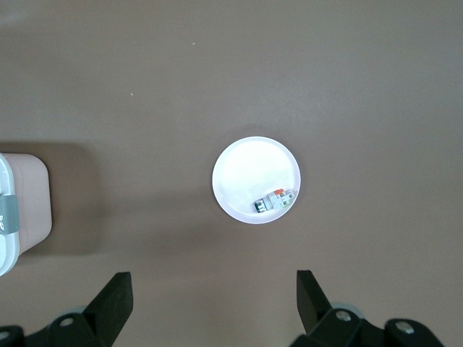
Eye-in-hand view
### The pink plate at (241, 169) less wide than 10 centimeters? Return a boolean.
false

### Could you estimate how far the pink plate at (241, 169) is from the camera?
59.7 centimeters.

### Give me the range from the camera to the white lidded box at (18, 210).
Depth: 47.8 centimeters.

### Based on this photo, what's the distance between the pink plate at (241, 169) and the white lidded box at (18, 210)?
I'd say 41.3 centimeters.

